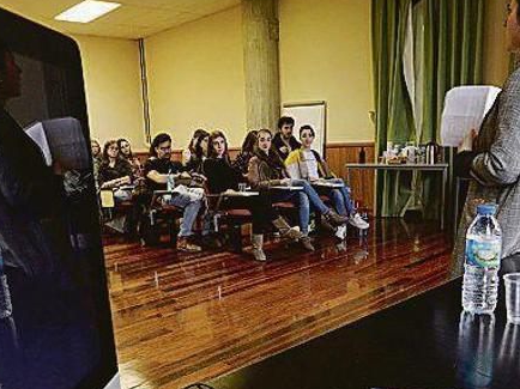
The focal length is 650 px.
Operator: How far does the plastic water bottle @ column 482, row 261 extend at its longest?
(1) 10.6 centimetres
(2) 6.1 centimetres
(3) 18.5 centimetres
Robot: (3) 18.5 centimetres
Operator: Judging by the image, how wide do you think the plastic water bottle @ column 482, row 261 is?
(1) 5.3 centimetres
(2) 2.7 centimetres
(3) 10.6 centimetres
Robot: (1) 5.3 centimetres
